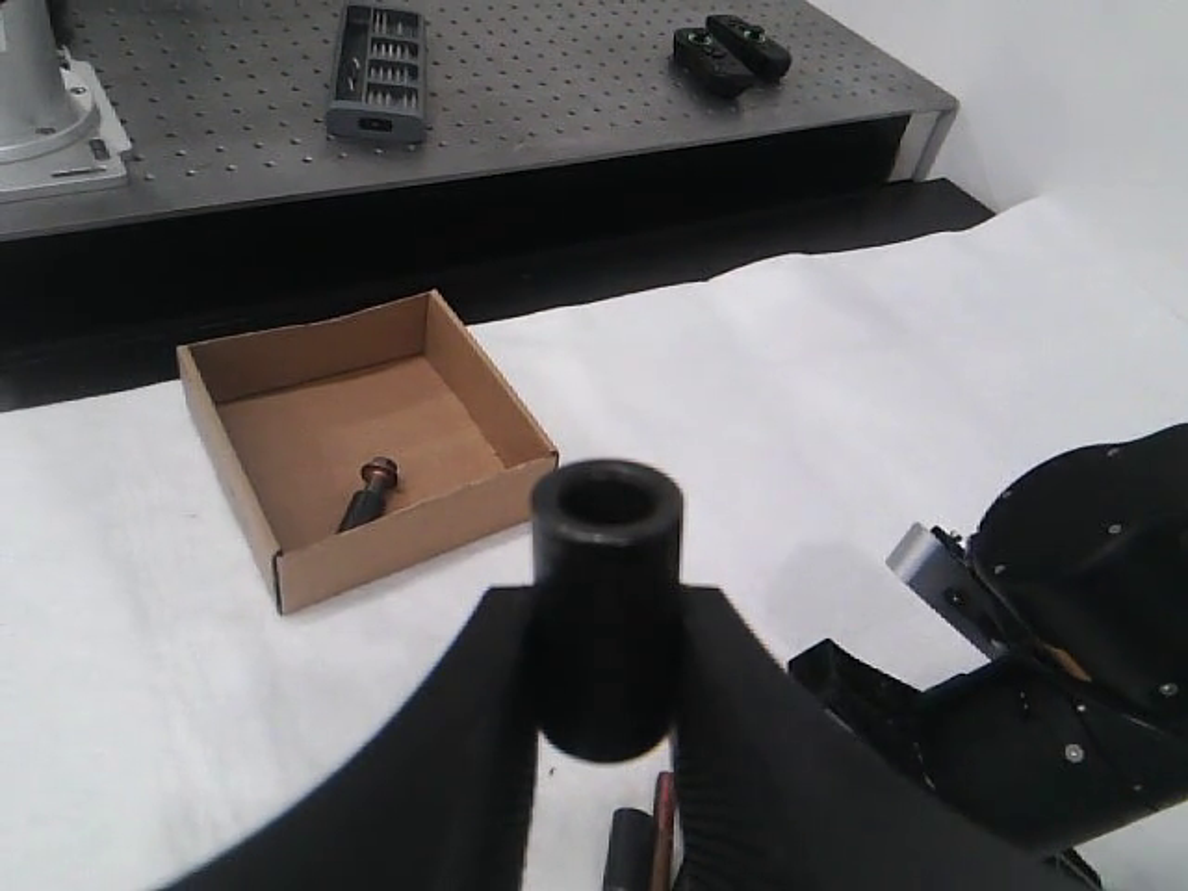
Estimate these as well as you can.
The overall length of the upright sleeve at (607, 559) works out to 3.7cm.
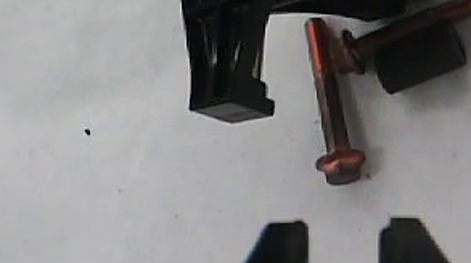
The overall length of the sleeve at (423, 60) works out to 3.6cm.
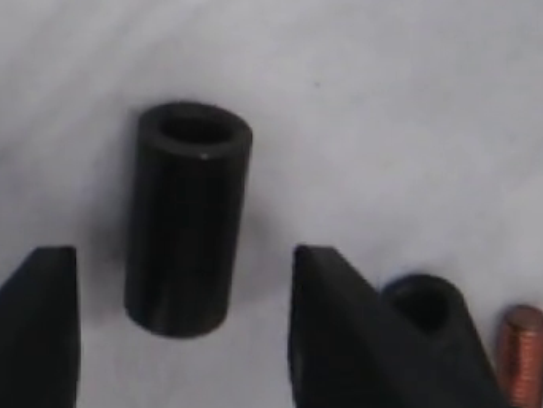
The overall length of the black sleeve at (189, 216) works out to 3.6cm.
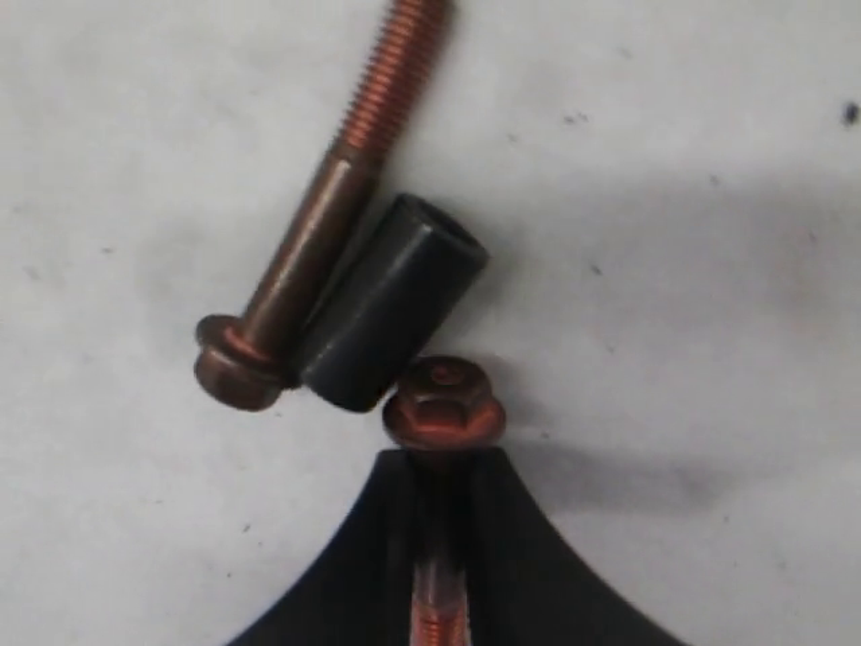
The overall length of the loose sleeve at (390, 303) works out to 3.5cm.
